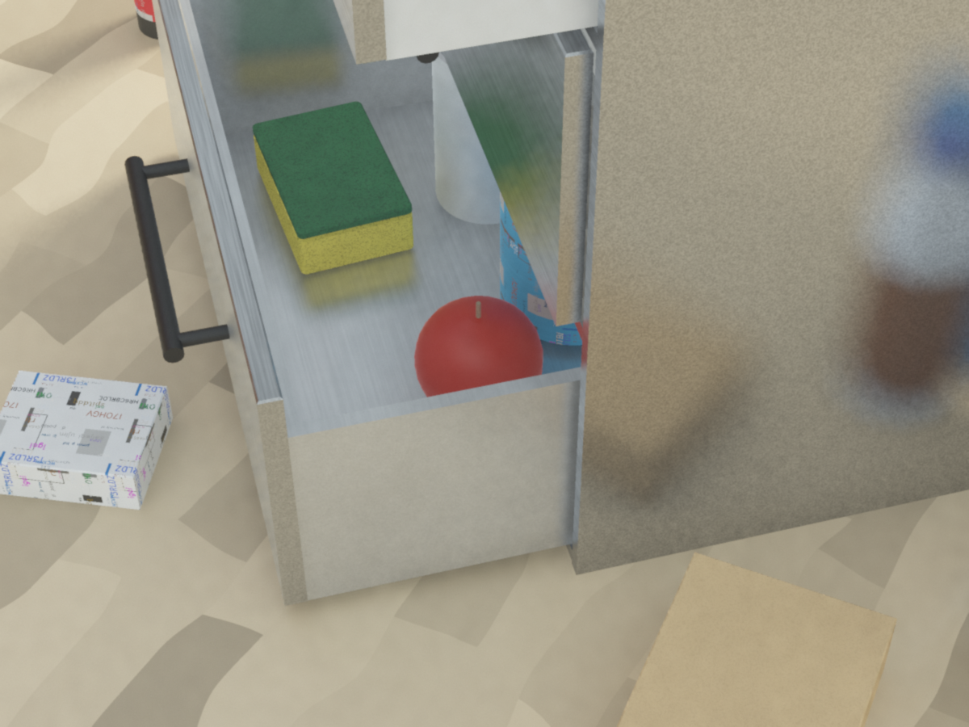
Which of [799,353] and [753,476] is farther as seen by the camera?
[753,476]

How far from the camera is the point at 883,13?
74.2 cm

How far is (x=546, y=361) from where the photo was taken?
3.445 feet

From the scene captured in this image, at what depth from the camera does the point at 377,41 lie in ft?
2.303

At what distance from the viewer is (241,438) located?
1026mm

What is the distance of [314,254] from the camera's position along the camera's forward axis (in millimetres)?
1089

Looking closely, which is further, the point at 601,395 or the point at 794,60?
the point at 601,395

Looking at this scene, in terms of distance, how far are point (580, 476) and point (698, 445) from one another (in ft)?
0.199

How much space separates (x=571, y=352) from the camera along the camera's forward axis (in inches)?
41.53

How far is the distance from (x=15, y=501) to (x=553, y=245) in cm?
35.9

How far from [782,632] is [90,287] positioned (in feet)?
1.565

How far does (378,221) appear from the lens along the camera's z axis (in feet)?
3.579

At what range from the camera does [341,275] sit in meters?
1.100

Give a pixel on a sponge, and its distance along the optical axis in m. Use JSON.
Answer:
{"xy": [333, 187], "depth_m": 1.102}

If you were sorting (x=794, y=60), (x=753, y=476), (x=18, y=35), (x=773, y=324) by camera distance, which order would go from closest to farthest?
(x=794, y=60)
(x=773, y=324)
(x=753, y=476)
(x=18, y=35)

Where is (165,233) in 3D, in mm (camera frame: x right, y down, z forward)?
(-198, -81, 1144)

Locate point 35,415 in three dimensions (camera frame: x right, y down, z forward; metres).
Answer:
(-0.244, 0.028, 1.001)

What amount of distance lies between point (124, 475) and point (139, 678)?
11.4 centimetres
